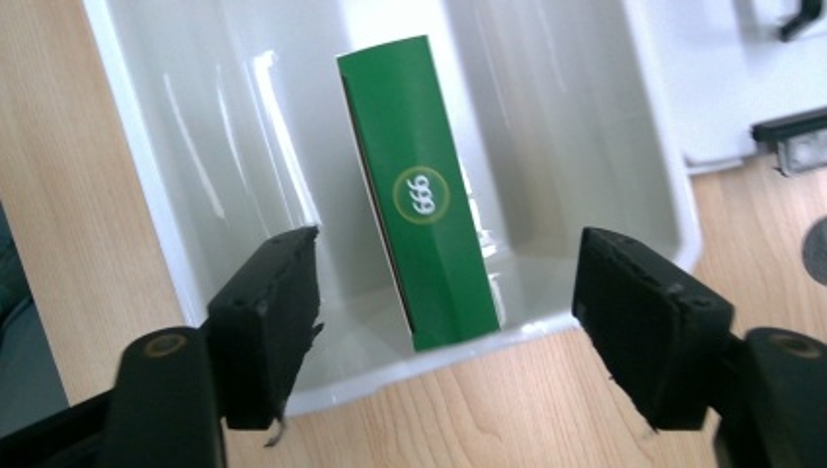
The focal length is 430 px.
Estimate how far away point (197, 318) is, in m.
0.139
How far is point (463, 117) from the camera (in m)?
0.267
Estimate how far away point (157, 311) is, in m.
0.263
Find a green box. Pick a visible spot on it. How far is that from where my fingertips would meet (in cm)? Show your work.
Where the fingertips would meet: pixel (446, 258), depth ≈ 11.2 cm
Green box: pixel (389, 73), depth ≈ 12.9 cm
Forward = object depth - fingertip depth = 12.9 - 11.2 = 1.7 cm
Right of the fingertips ≈ -1.6 cm
Down from the fingertips ≈ -5.6 cm
Total distance = √(forward² + right² + down²) = √(1.7² + (-1.6)² + (-5.6)²) = 6.1 cm
